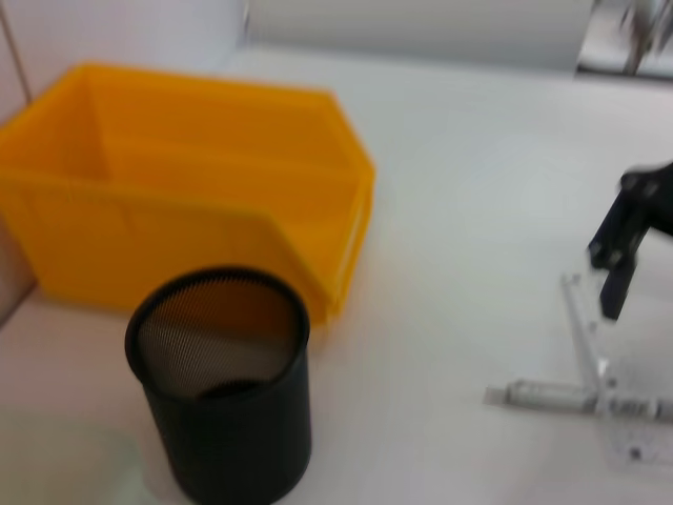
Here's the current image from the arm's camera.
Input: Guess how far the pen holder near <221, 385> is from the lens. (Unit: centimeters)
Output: It's roughly 38 centimeters from the lens.
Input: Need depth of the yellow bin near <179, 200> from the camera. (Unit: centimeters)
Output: I'd say 34 centimeters.
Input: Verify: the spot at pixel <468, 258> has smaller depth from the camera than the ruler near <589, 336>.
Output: No.
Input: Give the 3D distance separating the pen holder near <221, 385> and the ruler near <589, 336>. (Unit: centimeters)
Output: It comes to 24 centimeters.
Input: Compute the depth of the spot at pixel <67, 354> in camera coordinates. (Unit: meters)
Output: 0.41 meters.
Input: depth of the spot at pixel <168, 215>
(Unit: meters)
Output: Somewhere near 0.35 meters.
